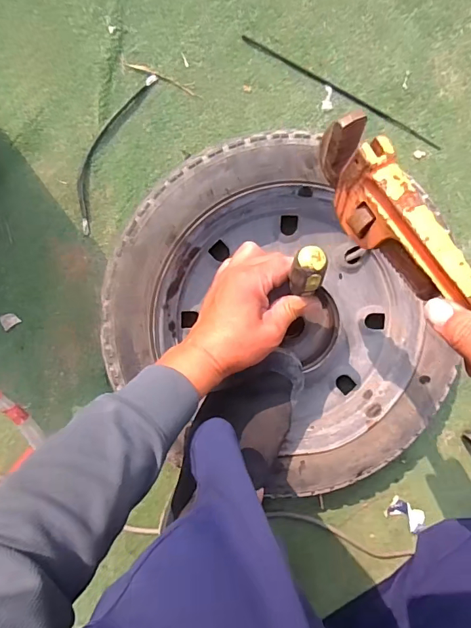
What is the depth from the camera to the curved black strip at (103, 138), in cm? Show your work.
Edges: (153, 74), (82, 232)
Real size across the line of sight ≈ 20.9 cm
Size in pixels = √((153 − 82)² + (232 − 74)²) = 173 px
Focal length ≈ 440 px
Distance = focal length × real size ÷ size in pixels = 440 × 20.9 ÷ 173 = 53.2 cm
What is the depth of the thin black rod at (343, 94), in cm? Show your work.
Edges: (242, 36), (439, 148)
Real size across the line of sight ≈ 29.0 cm
Size in pixels = √((439 − 242)² + (148 − 36)²) = 227 px
Distance = focal length × real size ÷ size in pixels = 440 × 29.0 ÷ 227 = 56.2 cm
